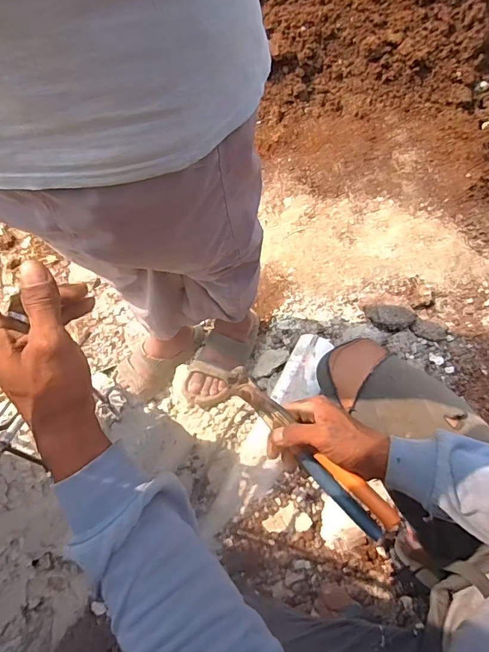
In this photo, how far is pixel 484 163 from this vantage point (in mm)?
1199

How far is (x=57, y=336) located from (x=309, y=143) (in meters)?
1.197

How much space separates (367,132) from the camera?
126.7 centimetres

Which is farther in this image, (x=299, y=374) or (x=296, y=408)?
(x=299, y=374)

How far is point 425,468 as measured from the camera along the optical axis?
40.4 cm

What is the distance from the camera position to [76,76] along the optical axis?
31.7 cm

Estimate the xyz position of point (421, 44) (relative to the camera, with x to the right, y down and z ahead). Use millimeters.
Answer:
(555, -887, 1276)

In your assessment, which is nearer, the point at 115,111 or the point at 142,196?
the point at 115,111

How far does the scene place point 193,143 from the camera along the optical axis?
38.2 cm

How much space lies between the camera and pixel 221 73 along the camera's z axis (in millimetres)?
366

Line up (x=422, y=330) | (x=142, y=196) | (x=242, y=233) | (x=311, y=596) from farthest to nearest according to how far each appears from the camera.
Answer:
(x=422, y=330), (x=311, y=596), (x=242, y=233), (x=142, y=196)

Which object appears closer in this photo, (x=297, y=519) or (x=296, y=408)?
(x=296, y=408)

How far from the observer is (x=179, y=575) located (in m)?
0.331

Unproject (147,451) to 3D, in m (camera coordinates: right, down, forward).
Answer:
(-0.144, 0.187, 0.688)

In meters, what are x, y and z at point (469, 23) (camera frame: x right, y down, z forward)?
(0.685, -0.921, 1.222)

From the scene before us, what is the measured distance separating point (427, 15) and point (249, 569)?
1550 millimetres

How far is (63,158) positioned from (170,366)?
30.98 inches

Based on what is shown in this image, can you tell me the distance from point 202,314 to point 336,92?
0.917m

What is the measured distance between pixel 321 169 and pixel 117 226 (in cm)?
95.4

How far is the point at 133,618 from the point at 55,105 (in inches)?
14.54

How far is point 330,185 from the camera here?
1.232 m

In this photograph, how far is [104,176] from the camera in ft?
1.288

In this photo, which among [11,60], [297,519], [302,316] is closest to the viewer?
[11,60]
